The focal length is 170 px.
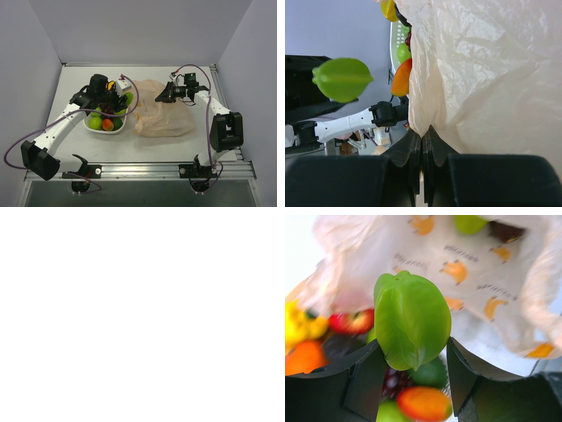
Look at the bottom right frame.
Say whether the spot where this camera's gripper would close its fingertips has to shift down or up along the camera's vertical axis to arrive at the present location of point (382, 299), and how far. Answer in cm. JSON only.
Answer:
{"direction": "up", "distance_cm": 3.0}

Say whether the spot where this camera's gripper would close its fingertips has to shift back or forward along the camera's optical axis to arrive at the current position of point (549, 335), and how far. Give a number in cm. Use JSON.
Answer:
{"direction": "forward", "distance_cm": 2.2}

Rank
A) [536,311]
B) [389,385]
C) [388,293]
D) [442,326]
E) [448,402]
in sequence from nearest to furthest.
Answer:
[388,293]
[442,326]
[536,311]
[448,402]
[389,385]

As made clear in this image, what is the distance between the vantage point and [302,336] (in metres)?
0.258

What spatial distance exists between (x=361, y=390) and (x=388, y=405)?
0.247m

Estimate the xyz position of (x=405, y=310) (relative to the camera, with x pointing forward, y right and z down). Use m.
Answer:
(0.105, -0.011, -0.006)

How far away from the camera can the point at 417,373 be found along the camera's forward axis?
0.963 feet

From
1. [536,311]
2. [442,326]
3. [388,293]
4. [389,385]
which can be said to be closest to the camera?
[388,293]

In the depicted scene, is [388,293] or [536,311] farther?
[536,311]

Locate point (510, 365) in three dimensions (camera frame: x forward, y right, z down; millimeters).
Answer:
(361, 187, 97)

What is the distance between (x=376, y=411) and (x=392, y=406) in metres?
0.207

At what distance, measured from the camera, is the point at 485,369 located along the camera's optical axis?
0.077 metres

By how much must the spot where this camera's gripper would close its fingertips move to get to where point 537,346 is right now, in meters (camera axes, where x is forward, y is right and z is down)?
(0.036, 0.132, 0.011)

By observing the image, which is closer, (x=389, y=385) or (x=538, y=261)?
(x=538, y=261)

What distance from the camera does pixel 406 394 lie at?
0.271m

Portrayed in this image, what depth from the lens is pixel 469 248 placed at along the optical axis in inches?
14.88

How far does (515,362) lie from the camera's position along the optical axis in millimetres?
361

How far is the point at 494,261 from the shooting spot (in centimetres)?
37.2

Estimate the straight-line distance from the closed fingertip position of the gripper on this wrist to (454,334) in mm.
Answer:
231

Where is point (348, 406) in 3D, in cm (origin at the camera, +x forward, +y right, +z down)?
(7.2, -3.2, 3.7)

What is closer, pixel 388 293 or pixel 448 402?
pixel 388 293

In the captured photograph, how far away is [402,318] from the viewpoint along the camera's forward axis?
0.107 meters

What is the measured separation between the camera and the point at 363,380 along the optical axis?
0.090m

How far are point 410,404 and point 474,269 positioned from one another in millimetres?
298

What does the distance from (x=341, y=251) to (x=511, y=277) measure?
0.321 meters

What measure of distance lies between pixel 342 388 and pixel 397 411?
0.268m

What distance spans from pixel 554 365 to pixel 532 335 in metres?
0.238
